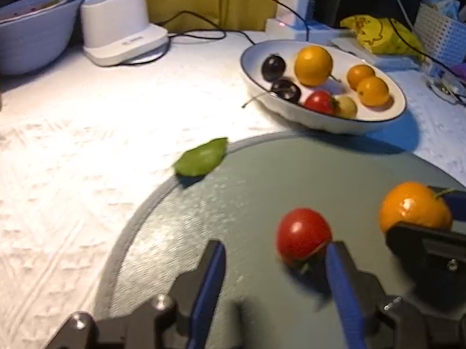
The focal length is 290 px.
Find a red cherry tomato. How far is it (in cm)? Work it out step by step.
Position in the image: (303, 233)
Opposite edges: (277, 249), (324, 219)
Size in pixels = √((324 - 277)² + (249 - 219)²) = 56 px
True size ≈ 2.8 cm
Depth = focal length · true size / size in pixels = 290 · 2.8 / 56 = 14.5 cm
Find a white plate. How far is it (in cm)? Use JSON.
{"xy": [256, 52], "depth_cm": 29.4}
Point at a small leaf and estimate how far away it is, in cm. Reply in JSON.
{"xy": [201, 160], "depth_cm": 19.5}
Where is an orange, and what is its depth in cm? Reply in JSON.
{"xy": [412, 202], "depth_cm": 13.3}
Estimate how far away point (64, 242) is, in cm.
13.0
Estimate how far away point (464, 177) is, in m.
0.248
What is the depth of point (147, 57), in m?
0.301
